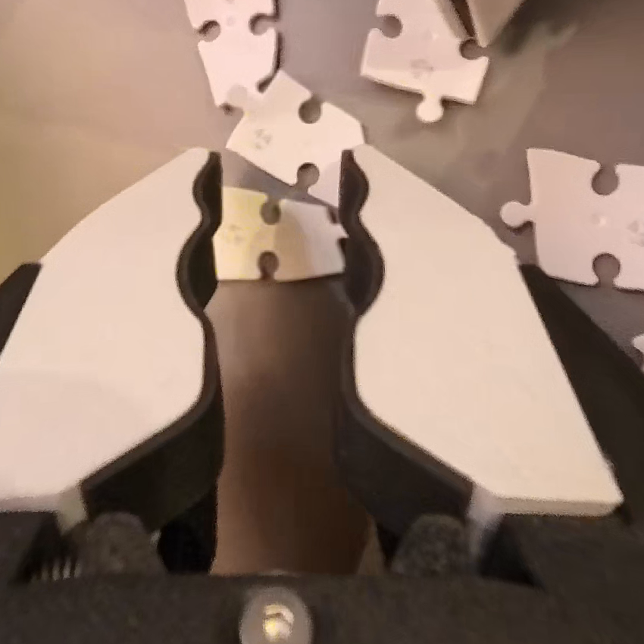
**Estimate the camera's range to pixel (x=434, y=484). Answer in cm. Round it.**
7 cm.

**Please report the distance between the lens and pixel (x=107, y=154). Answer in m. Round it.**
About 0.16 m.

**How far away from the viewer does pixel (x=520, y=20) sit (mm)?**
133 mm, roughly.

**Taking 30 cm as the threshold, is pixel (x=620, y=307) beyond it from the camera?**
no

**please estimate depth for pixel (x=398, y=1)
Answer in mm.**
About 136 mm from the camera.

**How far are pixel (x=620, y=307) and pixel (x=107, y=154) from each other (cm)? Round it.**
It's about 13 cm.

